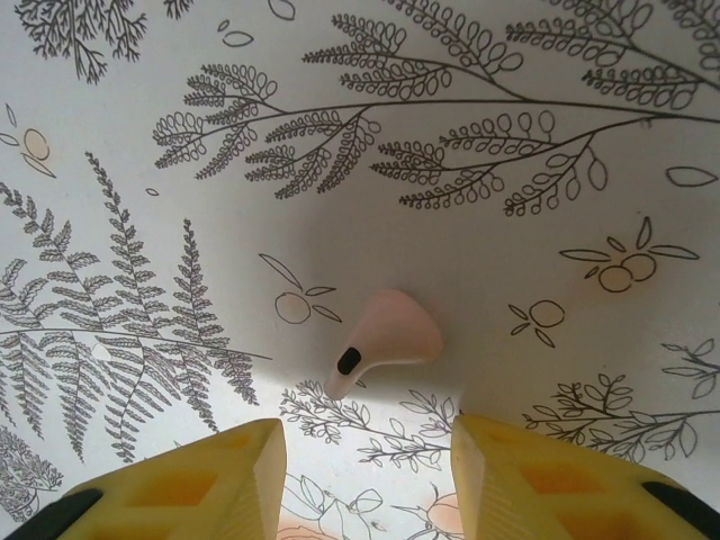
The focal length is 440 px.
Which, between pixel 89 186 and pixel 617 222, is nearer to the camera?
pixel 617 222

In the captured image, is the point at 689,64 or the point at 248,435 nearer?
the point at 689,64

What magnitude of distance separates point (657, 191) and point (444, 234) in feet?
0.111

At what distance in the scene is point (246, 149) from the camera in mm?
87

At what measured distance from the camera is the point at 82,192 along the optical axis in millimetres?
105

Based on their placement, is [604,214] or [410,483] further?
[410,483]

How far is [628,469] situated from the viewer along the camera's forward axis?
6.7 centimetres

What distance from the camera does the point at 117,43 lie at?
3.43 inches

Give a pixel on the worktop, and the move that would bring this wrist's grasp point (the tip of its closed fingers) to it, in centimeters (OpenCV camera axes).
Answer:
[507, 169], offset (2.3, -5.2, -2.0)

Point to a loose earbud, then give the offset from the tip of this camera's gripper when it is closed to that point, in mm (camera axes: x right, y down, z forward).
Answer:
(377, 341), offset (1, -23, -13)

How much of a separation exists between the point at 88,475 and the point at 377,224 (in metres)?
0.147

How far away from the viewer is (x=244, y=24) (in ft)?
0.255

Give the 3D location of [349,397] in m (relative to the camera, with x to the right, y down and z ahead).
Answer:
(-0.003, 0.030, 0.102)

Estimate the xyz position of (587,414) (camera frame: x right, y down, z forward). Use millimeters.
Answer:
(44, 28, 85)

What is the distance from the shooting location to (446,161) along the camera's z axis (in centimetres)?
7.6

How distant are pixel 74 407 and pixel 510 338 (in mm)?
138

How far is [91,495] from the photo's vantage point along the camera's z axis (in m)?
0.062

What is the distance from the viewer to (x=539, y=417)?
0.289 feet

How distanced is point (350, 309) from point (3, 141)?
0.315 feet
